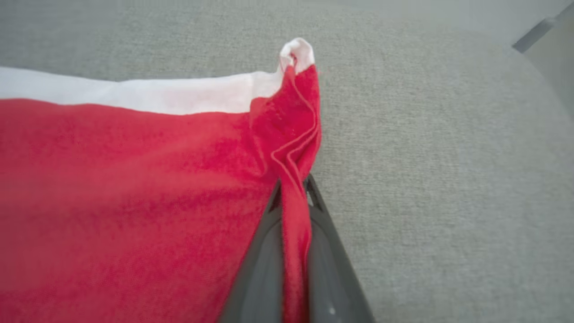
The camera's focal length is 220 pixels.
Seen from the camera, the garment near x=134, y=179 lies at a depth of 10.2cm.
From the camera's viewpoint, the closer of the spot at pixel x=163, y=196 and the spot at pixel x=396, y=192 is the spot at pixel x=163, y=196.
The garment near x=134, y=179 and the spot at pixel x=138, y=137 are 2.3cm apart.
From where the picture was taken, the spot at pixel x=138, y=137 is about 11.2cm away.
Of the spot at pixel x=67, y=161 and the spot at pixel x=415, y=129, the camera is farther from the spot at pixel x=415, y=129.
